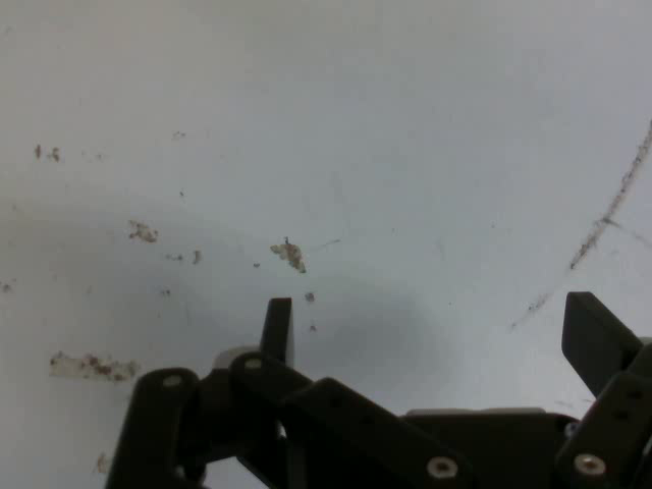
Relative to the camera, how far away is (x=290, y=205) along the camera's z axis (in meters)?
0.297

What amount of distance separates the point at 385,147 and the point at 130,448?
0.219 m

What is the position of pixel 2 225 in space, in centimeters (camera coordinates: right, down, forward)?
(-15.4, -0.9, 29.6)

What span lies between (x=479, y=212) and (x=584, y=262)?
0.054m

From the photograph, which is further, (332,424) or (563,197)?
(563,197)

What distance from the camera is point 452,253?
0.961 ft

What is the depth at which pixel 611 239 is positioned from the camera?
29.3 centimetres

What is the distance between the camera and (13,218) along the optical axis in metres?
0.296

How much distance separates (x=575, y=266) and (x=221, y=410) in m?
0.213

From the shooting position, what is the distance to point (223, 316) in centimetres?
28.8

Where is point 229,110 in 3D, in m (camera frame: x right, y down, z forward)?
(-0.048, -0.066, 0.305)

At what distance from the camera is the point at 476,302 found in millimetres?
289

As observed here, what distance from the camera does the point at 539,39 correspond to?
309 mm

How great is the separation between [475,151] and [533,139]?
0.094 ft

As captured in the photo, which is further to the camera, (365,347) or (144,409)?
(365,347)

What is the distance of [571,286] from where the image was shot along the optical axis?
290 millimetres

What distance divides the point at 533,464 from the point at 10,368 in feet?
0.837

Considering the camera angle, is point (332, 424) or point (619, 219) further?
point (619, 219)

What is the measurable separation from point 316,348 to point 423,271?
62 millimetres

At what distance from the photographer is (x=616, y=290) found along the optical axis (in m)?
0.289

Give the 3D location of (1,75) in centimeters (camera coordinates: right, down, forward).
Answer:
(-16.1, -8.3, 30.8)
